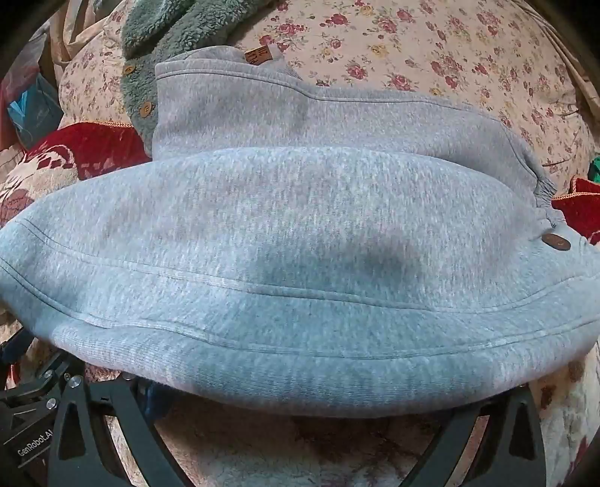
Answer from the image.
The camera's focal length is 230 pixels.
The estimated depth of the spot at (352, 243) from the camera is 12.0 cm.
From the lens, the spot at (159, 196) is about 12.8 cm away.
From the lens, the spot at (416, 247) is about 11.6 cm away.
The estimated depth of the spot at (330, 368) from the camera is 7.0 cm.
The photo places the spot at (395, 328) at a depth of 9.1 cm.
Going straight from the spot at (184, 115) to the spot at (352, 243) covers 23.5 cm.
